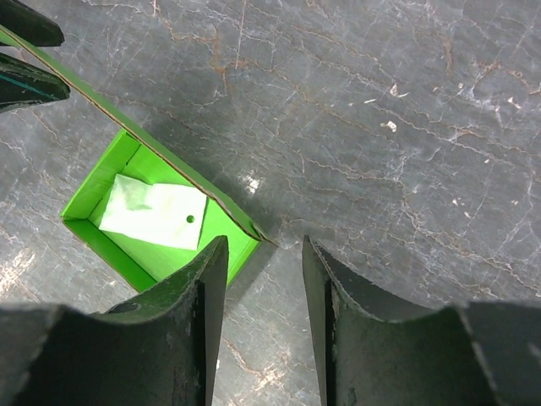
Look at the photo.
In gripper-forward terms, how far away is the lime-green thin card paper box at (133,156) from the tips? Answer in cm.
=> around 11.1 centimetres
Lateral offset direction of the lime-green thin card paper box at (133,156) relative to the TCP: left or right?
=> left
